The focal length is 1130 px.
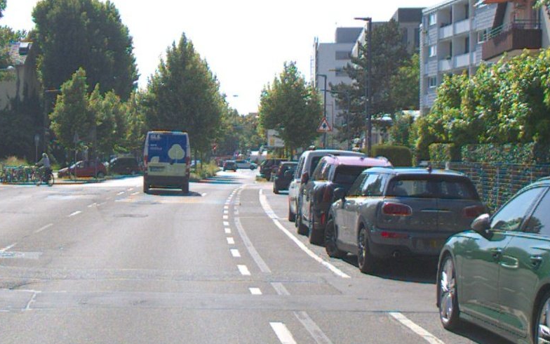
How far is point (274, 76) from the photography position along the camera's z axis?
79.9 metres

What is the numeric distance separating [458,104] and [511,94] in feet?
16.8

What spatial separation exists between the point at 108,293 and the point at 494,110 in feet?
60.7

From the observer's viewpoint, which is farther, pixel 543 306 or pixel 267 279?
pixel 267 279

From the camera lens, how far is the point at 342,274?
14990mm

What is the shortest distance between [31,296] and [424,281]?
4.91m

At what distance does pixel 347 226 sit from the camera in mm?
17685

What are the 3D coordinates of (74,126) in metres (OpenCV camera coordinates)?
(-14.10, -3.06, 78.90)

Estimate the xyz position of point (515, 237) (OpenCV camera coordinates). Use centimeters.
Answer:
(189, 49, 922)

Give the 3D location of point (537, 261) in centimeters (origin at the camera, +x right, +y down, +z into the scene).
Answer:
(196, 64, 881)

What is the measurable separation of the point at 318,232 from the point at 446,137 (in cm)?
1982

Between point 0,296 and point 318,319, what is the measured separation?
136 inches

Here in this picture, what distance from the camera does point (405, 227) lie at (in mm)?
15636

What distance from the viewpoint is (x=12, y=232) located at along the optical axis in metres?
21.6

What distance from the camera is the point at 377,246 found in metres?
15.9

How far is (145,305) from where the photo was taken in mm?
11352

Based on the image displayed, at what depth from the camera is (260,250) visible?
61.0ft

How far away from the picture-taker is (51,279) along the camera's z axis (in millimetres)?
13481

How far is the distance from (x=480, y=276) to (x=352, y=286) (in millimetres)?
3761
